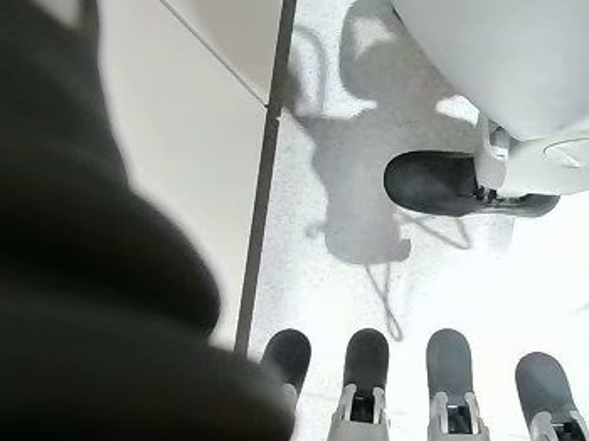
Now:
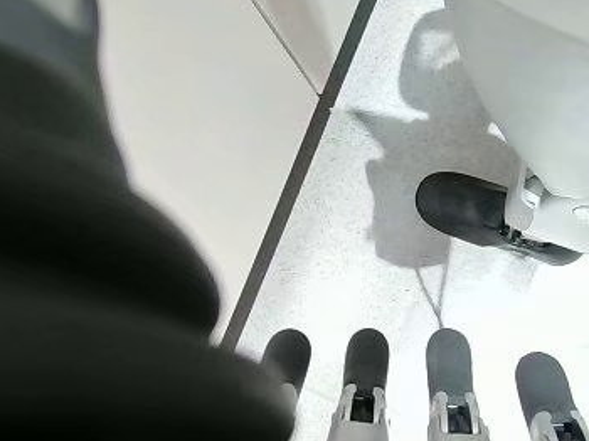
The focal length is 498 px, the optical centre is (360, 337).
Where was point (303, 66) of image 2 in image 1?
[249, 83]
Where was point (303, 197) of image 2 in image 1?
[273, 212]
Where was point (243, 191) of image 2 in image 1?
[217, 218]
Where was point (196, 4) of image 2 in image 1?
[134, 42]
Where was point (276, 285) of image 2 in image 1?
[268, 304]
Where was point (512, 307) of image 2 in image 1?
[503, 267]
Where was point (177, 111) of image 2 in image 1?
[141, 153]
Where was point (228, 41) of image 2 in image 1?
[171, 72]
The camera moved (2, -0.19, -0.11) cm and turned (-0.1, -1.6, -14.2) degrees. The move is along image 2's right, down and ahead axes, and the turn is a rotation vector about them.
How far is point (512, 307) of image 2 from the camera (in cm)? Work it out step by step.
Match in image 1: (503, 267)
Lens distortion: small
Without the rotation = (503, 267) rotated by (0.1, 1.6, 14.2) degrees = (531, 305)
Parallax in x = 531 - 512 = 19 px
Pixels from centre = 531 - 360 = 171 px
Depth = (focal length · move right - pixels from centre · move ahead) / parallax = (498 · 2 - 171 · (-0.11)) / 19 = (996 - (-18.81)) / 19 = 1014.81 / 19 = 53.4 cm
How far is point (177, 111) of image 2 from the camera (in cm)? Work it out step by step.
Match in image 1: (141, 153)
Lens distortion: small
Without the rotation = (141, 153) rotated by (0.1, 1.6, 14.2) degrees = (208, 108)
Parallax in x = 208 - 177 = 31 px
Pixels from centre = 208 - 360 = -152 px
Depth = (focal length · move right - pixels from centre · move ahead) / parallax = (498 · 2 - (-152) · (-0.11)) / 31 = (996 - 16.72) / 31 = 979.28 / 31 = 31.6 cm
